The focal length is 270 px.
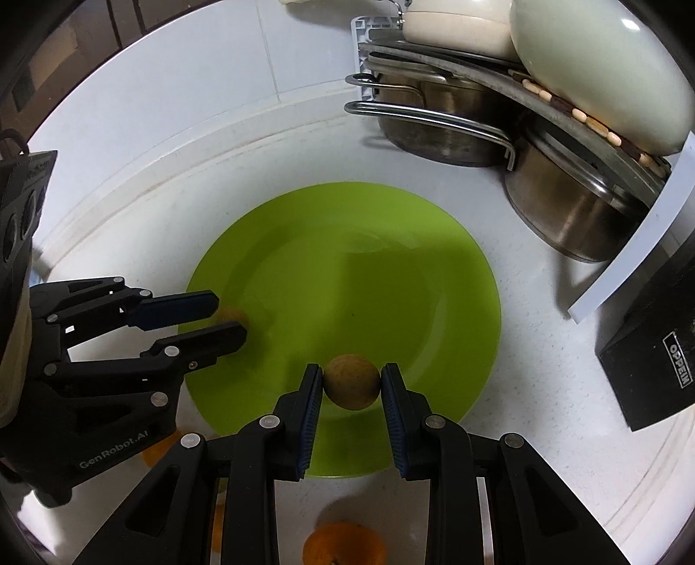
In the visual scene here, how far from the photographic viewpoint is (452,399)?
127 mm

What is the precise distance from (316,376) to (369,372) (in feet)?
0.073

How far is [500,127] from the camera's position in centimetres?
19.3

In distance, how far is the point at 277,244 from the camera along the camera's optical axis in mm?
206

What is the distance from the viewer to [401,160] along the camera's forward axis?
27.0 cm

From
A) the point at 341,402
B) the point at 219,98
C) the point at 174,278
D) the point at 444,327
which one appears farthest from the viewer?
the point at 219,98

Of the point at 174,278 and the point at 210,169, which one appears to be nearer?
the point at 174,278

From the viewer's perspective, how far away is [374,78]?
22.6 cm

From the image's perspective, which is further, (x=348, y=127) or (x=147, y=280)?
(x=348, y=127)

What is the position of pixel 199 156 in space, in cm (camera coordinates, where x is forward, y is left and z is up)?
(31.5, 23.2, 21.5)

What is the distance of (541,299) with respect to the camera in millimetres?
170

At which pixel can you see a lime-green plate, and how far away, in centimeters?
(434, 260), 18.0 centimeters

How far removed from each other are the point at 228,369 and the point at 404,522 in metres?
0.141

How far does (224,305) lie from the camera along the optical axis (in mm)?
178

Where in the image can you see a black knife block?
(651, 347)

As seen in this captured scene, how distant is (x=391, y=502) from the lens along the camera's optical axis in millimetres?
116

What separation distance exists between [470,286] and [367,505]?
0.147 m

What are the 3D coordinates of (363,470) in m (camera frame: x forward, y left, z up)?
(0.112, -0.006, -0.085)

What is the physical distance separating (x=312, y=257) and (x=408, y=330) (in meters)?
0.090
